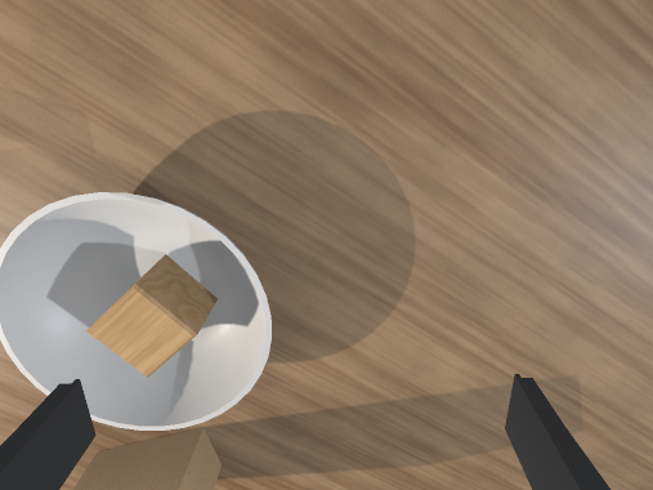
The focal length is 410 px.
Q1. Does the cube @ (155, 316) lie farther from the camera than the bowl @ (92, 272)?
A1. No

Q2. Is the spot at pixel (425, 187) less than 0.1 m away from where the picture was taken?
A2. No

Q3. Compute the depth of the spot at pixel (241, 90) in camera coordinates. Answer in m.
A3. About 0.194 m

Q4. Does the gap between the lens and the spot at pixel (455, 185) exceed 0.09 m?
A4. Yes

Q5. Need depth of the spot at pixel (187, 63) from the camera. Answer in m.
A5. About 0.190 m

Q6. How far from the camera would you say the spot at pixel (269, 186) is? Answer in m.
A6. About 0.211 m

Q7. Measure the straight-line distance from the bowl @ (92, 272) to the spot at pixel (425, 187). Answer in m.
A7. About 0.182 m

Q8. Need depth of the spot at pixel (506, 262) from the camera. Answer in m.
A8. About 0.222 m

